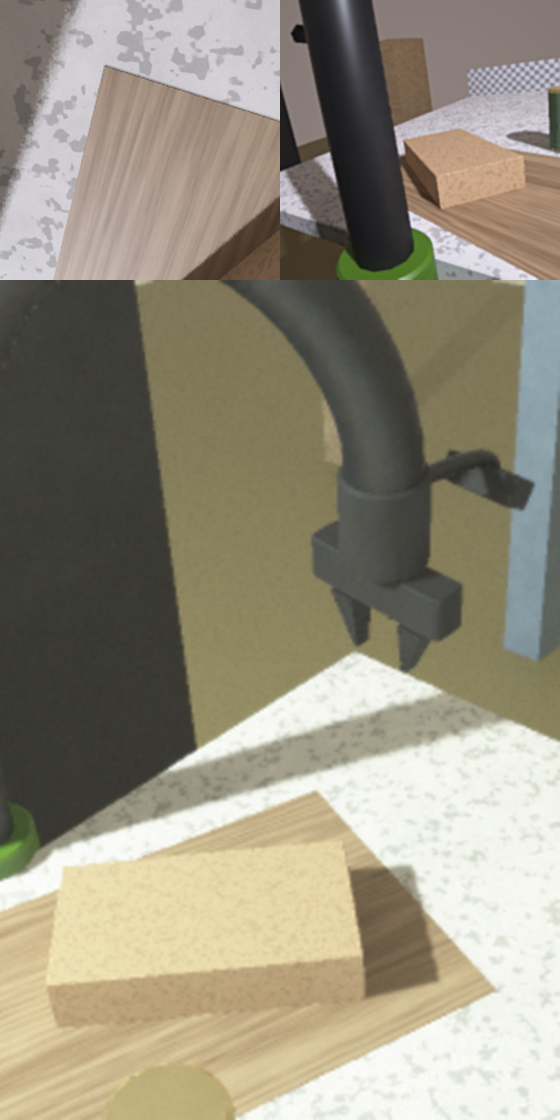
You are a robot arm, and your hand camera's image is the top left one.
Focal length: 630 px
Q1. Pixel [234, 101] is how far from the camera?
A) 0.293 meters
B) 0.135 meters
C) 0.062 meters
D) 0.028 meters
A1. A

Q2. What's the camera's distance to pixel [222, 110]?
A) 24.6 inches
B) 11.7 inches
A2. B

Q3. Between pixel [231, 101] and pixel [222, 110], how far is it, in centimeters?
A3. 0.6 centimeters

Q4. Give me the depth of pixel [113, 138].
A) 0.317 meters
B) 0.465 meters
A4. A

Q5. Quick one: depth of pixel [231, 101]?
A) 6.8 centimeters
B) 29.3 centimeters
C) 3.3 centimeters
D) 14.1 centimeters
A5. B

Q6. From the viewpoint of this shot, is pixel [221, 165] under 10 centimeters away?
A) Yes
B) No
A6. B

